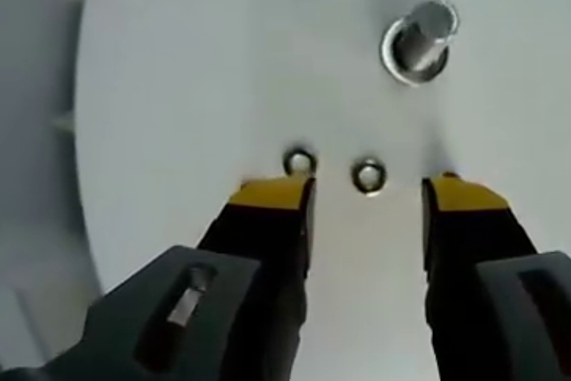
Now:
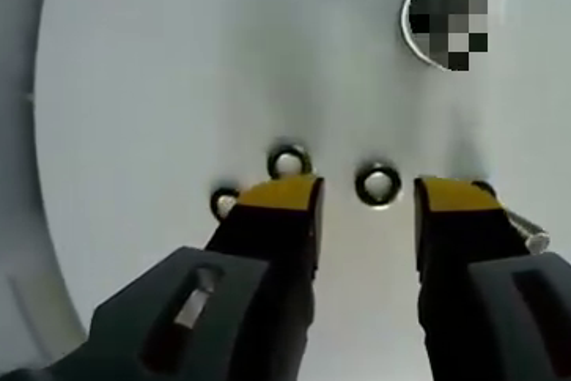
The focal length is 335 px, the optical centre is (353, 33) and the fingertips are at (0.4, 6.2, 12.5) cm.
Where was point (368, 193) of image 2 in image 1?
[361, 183]
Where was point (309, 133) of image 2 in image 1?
[314, 137]
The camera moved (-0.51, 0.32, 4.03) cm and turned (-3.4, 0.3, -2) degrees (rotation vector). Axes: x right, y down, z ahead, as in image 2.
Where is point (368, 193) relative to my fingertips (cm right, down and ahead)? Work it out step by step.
Same point in image 1: (361, 183)
Lens distortion: large, but it has little effect on this depth
Corrected for the turn = (361, 183) rotated by (3.4, -0.3, 2) degrees = (354, 160)
Disparity in y = 160 - 193 = -33 px
Pixels from centre = 160 - 33 = 127 px
Depth = (focal length · move down - pixels from centre · move ahead) / disparity = (335 · 0.32 - 127 · 4.03) / (-33) = (107.2 - 511.81) / (-33) = -404.61 / (-33) = 12.3 cm
Right of the camera ≈ 0.6 cm
Down from the camera ≈ 6.4 cm
Offset = (right, down, depth) - fingertips = (0.6, 6.4, 12.3) - (0.4, 6.2, 12.5) = (0.2, 0.2, -0.2) cm
Would the fingertips close on that exact spot? yes
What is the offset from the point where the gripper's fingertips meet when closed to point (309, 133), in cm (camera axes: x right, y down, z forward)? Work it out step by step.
Same point in image 1: (314, 137)
Lens distortion: too large to triangulate
Depth ≈ 13.3 cm
Right of the camera = (x - centre x) · depth / focal length = (309 - 353) · 13.3 / 335 = -1.7 cm
Down from the camera = (y - centre y) · depth / focal length = (133 - 33) · 13.3 / 335 = 4.0 cm
Offset = (right, down, depth) - fingertips = (-1.7, 4.0, 13.3) - (0.4, 6.2, 12.5) = (-2.1, -2.2, 0.8) cm
Would the fingertips close on that exact spot? no
